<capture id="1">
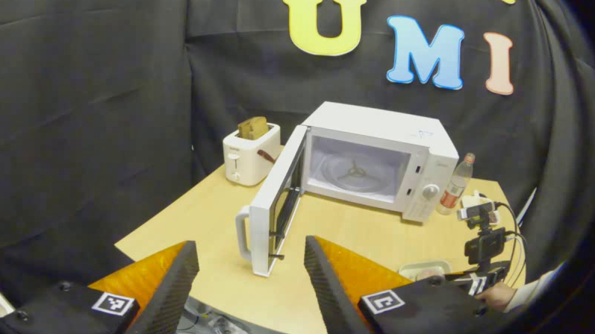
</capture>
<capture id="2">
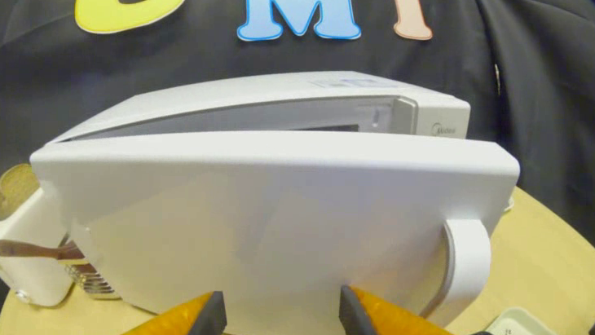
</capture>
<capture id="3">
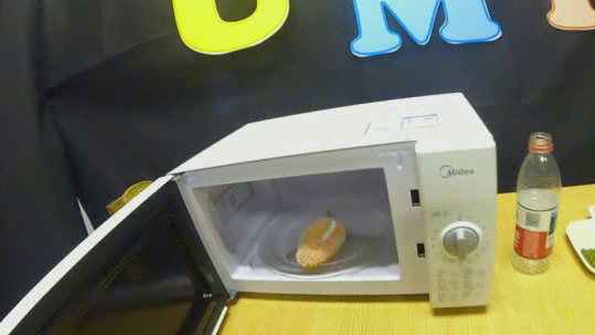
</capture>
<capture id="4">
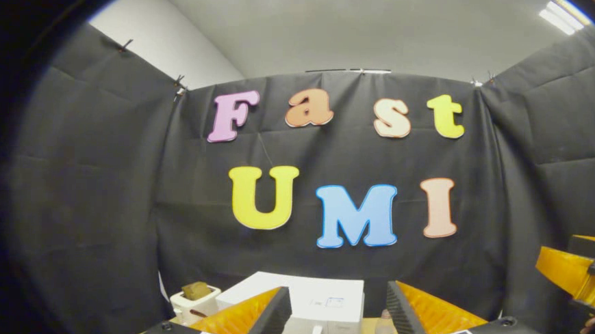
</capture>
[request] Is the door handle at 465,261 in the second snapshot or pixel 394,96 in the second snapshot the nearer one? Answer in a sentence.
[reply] The nearer one is the door handle at 465,261 in the second snapshot.
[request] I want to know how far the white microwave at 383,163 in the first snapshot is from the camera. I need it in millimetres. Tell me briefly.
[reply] Roughly 791 millimetres from the viewpoint.
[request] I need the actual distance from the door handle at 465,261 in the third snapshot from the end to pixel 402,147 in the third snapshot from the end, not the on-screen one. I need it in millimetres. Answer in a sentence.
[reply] I get 72 millimetres.
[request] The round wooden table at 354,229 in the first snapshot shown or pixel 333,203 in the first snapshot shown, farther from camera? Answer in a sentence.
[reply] Pixel 333,203 in the first snapshot shown is farther.
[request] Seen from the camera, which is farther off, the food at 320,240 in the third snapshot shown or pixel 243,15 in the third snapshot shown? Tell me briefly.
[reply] Pixel 243,15 in the third snapshot shown, by depth.
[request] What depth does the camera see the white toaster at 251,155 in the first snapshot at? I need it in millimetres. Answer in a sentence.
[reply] The white toaster at 251,155 in the first snapshot sits about 726 millimetres away.
